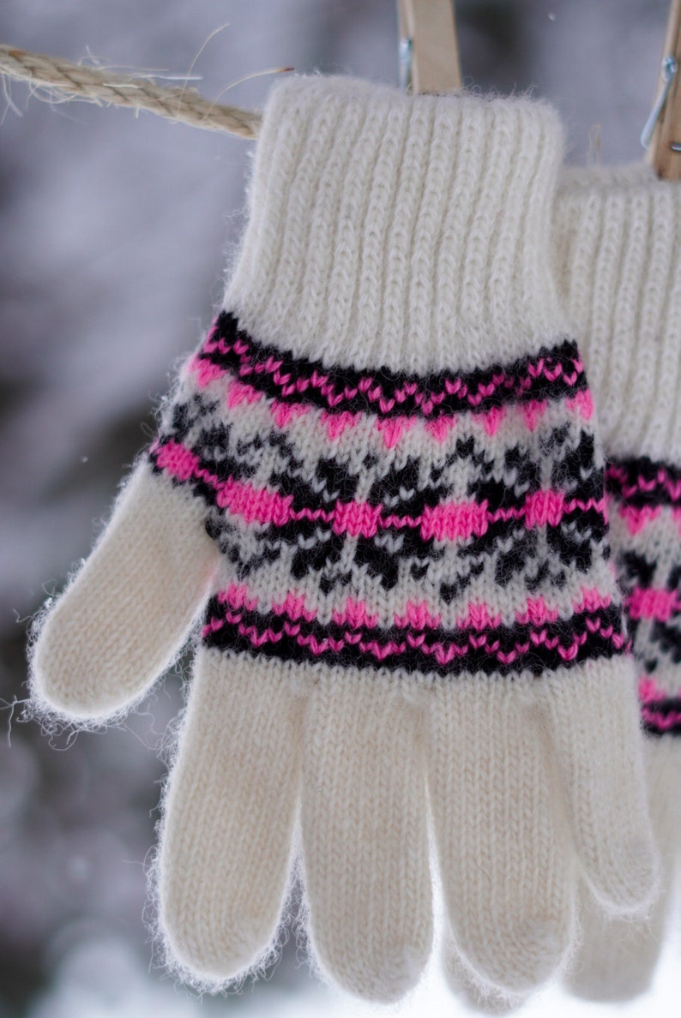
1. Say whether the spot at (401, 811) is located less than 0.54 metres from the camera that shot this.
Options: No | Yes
Yes
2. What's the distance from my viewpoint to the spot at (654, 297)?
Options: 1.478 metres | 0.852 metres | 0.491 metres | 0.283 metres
0.283 metres
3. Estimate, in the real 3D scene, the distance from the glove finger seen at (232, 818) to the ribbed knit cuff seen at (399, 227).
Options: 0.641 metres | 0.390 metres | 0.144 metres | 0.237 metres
0.144 metres
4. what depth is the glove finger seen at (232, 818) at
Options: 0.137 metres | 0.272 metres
0.272 metres
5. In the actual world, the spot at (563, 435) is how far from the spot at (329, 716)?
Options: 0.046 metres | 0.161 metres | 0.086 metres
0.086 metres
